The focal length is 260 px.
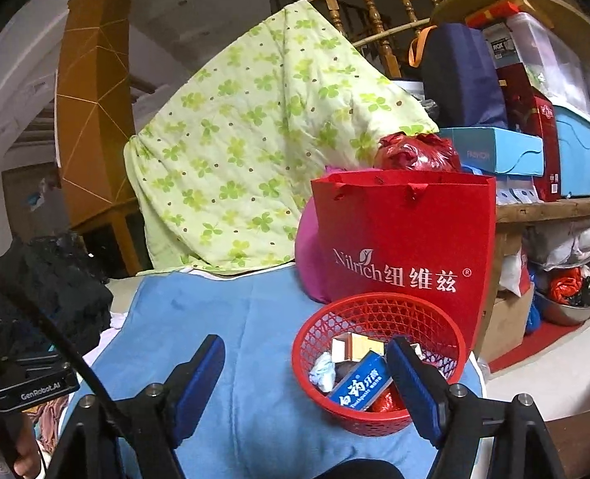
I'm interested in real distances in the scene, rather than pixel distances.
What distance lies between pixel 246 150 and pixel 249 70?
45.3 centimetres

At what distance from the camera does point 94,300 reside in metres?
0.74

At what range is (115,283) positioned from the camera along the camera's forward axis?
101.9 cm

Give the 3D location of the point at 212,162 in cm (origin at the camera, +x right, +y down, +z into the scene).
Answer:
(-40.5, -38.9, 118.7)

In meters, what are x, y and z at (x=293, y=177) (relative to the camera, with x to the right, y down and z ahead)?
(-0.009, -0.284, 1.143)

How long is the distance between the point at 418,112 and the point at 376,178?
0.35 m

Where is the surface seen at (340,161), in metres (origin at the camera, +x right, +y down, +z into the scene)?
(0.154, -0.270, 0.843)

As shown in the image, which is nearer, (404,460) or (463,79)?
(404,460)

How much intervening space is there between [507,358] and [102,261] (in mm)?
1987

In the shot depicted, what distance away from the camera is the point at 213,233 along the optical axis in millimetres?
1151

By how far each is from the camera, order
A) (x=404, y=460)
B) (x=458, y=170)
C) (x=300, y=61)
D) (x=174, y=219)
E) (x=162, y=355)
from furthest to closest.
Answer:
(x=174, y=219)
(x=300, y=61)
(x=162, y=355)
(x=458, y=170)
(x=404, y=460)

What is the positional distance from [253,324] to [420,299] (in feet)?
1.38

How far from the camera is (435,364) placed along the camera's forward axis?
31.7cm

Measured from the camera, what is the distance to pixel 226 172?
1196mm

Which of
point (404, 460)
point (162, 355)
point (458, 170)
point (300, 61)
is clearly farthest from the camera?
point (300, 61)

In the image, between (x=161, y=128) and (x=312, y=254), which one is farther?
(x=161, y=128)

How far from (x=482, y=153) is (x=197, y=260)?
1172 millimetres

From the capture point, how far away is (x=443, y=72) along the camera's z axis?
53.8cm

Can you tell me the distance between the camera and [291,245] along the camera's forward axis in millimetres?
1118

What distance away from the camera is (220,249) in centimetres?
111.6

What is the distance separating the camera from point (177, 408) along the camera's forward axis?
6.3 centimetres

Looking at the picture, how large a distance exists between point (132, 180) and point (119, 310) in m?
0.70

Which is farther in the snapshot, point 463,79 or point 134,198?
point 134,198
